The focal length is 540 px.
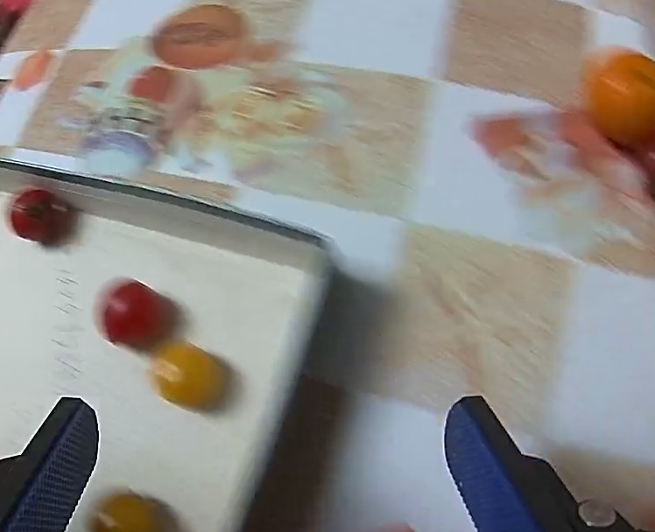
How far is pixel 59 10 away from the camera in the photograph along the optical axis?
0.27 m

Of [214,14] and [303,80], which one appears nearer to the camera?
[303,80]

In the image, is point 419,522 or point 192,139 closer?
point 419,522

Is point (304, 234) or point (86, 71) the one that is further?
point (86, 71)

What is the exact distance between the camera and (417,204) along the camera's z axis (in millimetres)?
196

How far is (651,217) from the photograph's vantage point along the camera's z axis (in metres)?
0.18

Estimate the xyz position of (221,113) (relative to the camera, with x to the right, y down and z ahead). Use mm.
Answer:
(-45, -66, 223)

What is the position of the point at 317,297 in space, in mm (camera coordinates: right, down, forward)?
(-3, 9, 157)

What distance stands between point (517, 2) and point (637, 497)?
21.0 centimetres

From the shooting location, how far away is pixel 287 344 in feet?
0.61

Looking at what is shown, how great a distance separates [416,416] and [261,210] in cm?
9.5

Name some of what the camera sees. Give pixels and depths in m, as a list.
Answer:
- orange (628, 97): 0.167 m

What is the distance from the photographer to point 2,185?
0.22 m

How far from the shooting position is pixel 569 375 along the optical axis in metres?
0.17

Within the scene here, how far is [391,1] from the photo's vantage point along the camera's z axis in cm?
22.7

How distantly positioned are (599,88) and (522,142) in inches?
1.50

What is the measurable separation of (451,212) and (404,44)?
0.08 m

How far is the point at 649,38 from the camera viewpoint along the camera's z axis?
201 mm
